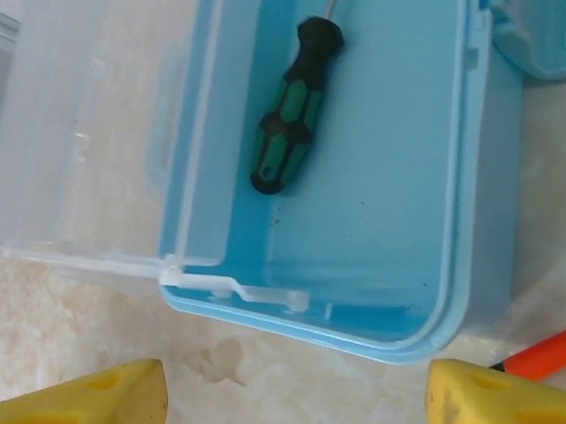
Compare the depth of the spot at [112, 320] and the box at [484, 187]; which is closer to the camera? The box at [484, 187] is closest.
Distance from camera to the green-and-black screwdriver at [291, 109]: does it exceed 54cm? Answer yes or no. No.
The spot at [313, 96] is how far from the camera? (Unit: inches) 10.1in.
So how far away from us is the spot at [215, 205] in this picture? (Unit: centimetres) Looks like 18.9cm.
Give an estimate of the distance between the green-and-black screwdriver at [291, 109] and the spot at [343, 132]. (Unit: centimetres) Looks like 3.1cm.
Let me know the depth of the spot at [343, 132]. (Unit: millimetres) Roughly 259mm from the viewpoint.
